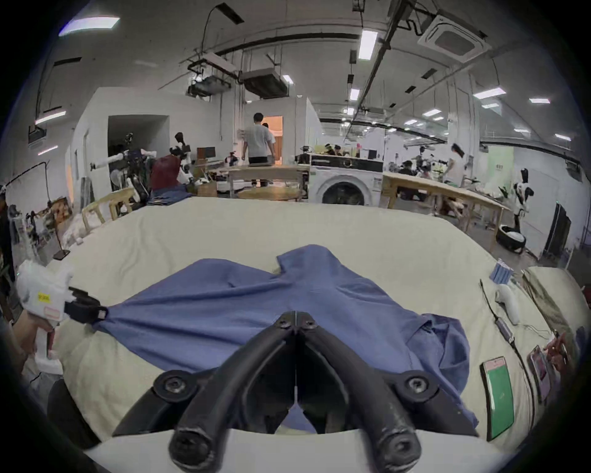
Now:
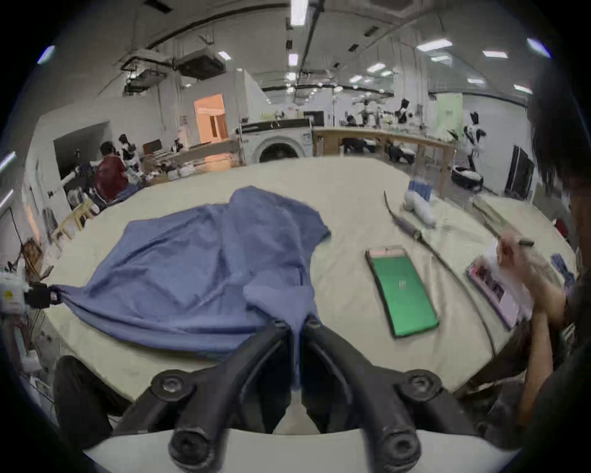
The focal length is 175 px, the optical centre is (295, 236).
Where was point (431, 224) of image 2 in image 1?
[516, 322]
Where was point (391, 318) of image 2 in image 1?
out of view
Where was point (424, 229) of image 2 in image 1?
[512, 329]
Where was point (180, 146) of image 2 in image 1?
[234, 159]
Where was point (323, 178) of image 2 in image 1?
[414, 245]
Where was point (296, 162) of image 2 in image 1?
[372, 212]
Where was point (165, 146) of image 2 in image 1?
[219, 155]
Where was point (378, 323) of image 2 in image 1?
out of view
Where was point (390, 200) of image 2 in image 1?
[483, 288]
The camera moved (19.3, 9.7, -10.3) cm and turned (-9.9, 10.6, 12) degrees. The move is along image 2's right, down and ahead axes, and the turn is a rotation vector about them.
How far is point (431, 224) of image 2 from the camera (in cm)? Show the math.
Match in image 1: (516, 322)
Lens distortion: too large to triangulate
Depth ~ 36.6 cm
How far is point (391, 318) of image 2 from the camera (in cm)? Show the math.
Match in image 1: out of view, so can't triangulate
Depth ~ 20.2 cm
